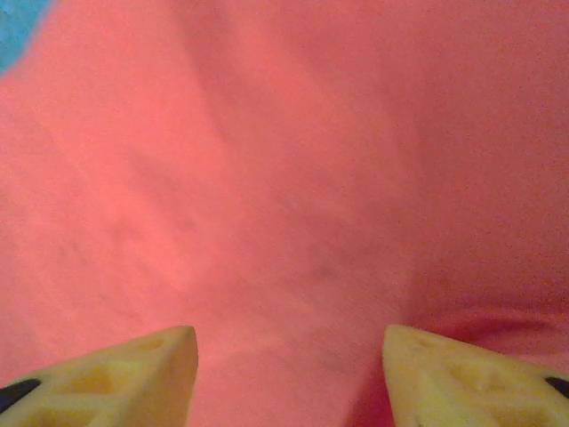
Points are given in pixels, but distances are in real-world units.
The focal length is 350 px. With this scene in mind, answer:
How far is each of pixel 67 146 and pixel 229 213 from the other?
4.25 inches

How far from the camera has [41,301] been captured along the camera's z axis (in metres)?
0.233

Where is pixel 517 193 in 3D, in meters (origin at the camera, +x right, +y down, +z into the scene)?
(0.054, -0.004, 0.081)

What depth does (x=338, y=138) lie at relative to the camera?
10.1cm

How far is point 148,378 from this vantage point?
6.5 centimetres

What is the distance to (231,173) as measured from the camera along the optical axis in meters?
0.124

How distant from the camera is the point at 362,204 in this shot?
101 mm

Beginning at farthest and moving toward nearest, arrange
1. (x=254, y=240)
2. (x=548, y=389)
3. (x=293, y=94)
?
1. (x=254, y=240)
2. (x=293, y=94)
3. (x=548, y=389)

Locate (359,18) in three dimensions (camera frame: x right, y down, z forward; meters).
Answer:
(0.019, -0.050, 0.091)

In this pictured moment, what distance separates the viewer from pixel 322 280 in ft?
0.374

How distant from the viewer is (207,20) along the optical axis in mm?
115

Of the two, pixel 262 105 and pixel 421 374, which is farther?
pixel 262 105

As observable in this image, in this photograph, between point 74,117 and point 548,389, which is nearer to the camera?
point 548,389

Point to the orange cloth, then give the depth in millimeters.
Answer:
(284, 160), 111 millimeters

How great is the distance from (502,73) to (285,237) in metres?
0.075

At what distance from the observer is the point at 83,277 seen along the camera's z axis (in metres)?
0.196

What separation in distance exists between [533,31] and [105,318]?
219mm

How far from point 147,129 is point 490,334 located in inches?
5.46
